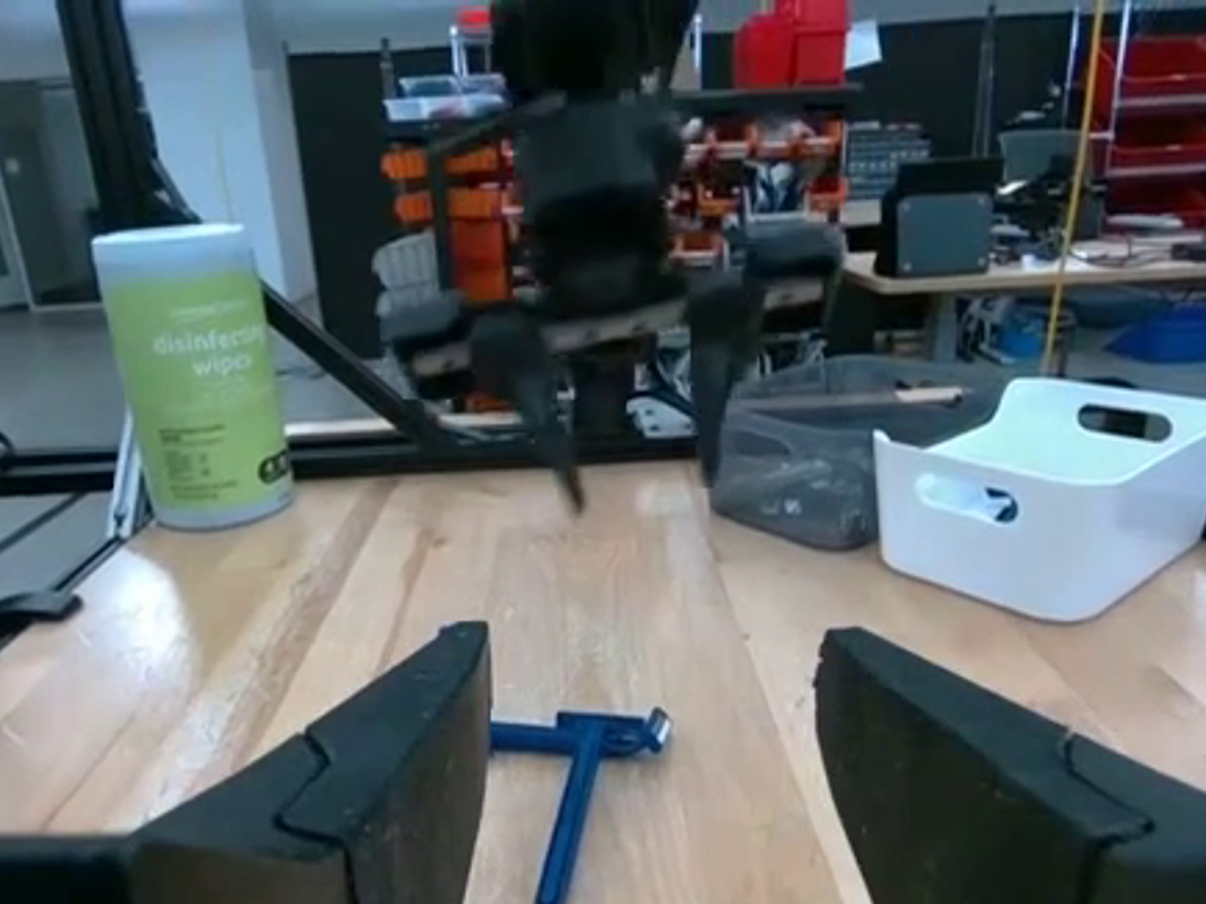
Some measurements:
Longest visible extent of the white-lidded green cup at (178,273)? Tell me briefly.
Somewhere around 21 centimeters.
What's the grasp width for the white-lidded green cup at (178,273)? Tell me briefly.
About 10 centimeters across.
